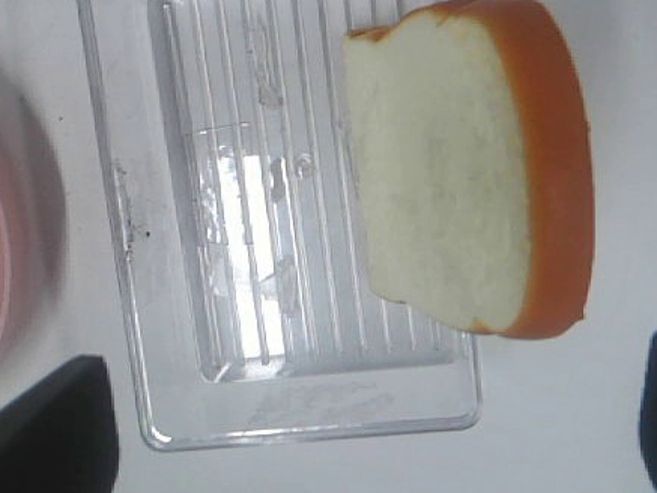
The photo places pixel <241, 224> at a depth of 337 millimetres.
In this image, the depth of pixel <564, 426> is roughly 334 millimetres.
Between pixel <575, 265> and pixel <118, 136>, the one more in the foreground is pixel <575, 265>.
Measured from the camera, pixel <2, 90> is 341 millimetres away.
The camera sees pixel <337, 278> at a depth of 335 millimetres.
The distance from the camera to pixel <591, 316> is 323 millimetres.
